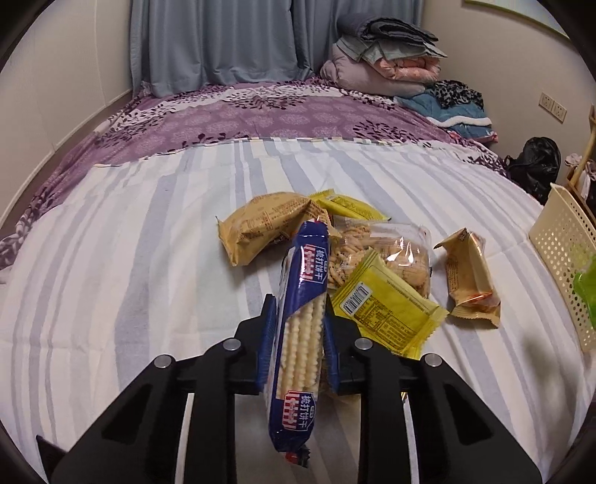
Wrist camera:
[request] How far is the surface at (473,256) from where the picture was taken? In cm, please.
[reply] 15.2 centimetres
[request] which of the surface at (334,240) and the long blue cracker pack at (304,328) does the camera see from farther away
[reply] the surface at (334,240)
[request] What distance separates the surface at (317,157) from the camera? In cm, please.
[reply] 35.1 centimetres
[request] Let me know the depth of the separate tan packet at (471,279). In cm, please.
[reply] 15.2 centimetres
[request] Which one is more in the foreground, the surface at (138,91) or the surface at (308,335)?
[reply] the surface at (308,335)
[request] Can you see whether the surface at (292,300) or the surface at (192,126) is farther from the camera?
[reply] the surface at (192,126)
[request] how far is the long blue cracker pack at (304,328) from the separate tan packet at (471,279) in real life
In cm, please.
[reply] 15.8 centimetres
